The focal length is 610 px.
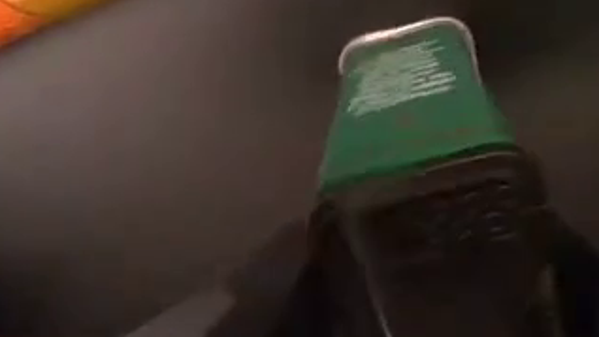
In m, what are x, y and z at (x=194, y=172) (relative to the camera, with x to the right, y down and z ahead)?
(-0.028, 0.001, 0.172)

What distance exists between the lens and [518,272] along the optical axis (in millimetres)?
77

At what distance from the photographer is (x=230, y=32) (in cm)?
15.3

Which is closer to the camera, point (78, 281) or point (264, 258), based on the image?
point (264, 258)

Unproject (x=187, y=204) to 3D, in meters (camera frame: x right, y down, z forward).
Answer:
(-0.031, 0.010, 0.178)

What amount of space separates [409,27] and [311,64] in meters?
0.026

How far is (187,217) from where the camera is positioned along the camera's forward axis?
0.180 meters

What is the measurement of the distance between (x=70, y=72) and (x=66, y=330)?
0.087 m

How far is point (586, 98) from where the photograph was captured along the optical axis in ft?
0.485

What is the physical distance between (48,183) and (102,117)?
28 mm

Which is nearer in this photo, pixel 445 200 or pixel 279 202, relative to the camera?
pixel 445 200

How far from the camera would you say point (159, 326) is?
0.068 m

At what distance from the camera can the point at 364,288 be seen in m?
0.081

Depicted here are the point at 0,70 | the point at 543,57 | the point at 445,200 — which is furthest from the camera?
the point at 0,70

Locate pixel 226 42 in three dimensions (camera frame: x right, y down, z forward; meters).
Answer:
(-0.018, -0.032, 0.154)

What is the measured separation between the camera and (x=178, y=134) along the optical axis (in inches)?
6.61

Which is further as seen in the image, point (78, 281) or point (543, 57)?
point (78, 281)

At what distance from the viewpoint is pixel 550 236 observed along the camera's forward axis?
77 millimetres

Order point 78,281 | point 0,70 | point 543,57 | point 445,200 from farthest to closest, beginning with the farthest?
point 78,281, point 0,70, point 543,57, point 445,200

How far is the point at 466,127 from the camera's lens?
85 mm

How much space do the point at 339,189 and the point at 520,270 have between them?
2.6 cm
